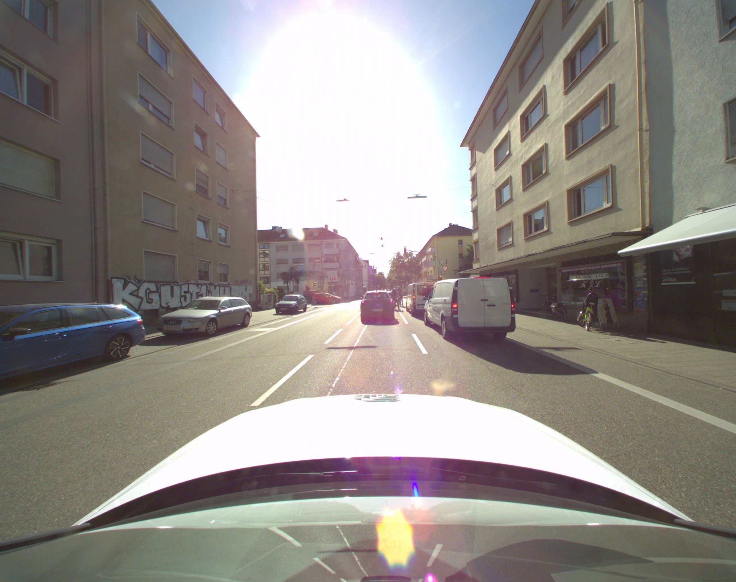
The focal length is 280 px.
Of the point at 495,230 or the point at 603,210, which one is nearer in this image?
the point at 603,210

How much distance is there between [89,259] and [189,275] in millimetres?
5383

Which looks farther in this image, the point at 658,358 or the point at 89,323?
the point at 89,323

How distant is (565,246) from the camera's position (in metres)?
10.3

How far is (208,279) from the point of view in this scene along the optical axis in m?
17.9

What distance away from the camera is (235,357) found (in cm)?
678

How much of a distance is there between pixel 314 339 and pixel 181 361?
12.0 ft

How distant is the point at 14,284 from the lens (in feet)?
27.3

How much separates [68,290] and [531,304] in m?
20.8

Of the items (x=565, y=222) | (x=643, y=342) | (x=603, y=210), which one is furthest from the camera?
(x=565, y=222)

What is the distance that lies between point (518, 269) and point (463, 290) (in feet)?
34.9

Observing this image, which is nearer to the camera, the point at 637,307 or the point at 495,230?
the point at 637,307

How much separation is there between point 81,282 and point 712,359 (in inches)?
715

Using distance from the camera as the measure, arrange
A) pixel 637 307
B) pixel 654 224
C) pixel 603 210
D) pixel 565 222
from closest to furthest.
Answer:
1. pixel 654 224
2. pixel 637 307
3. pixel 603 210
4. pixel 565 222

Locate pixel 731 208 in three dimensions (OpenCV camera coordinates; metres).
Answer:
(7.74, -1.72, 5.95)

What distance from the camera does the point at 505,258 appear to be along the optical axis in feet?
59.0

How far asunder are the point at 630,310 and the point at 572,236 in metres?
3.97

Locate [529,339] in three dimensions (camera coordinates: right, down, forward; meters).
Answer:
(4.78, 1.50, 8.41)

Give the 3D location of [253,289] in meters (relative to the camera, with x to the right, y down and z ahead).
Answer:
(-10.23, -0.02, 23.49)

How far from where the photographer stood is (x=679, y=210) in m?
7.36

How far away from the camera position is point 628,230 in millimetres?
8917

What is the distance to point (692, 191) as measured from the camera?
278 inches

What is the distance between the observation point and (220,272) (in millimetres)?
19052
